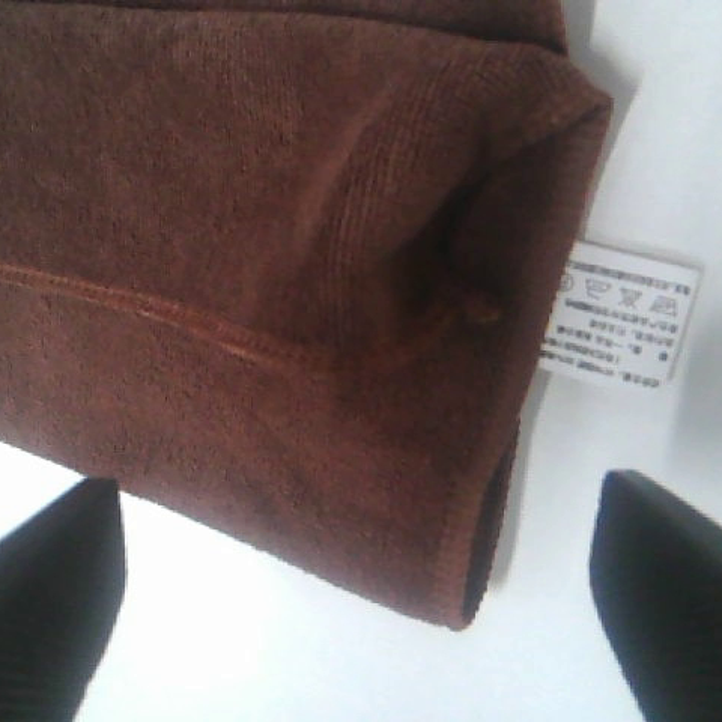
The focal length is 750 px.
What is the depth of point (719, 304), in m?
0.134
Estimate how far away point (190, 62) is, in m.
0.158
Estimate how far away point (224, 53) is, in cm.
15.5
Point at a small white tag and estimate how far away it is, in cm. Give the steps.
Position in the image: (627, 316)
Edge pixels: (603, 382), (636, 254)
Span in pixels = sqrt((636 - 603)**2 + (382 - 254)**2) = 132 px
Real span ~ 2.5 cm
Distance from the camera = focal length * real span / span in pixels = 750 * 2.5 / 132 = 14.2 cm
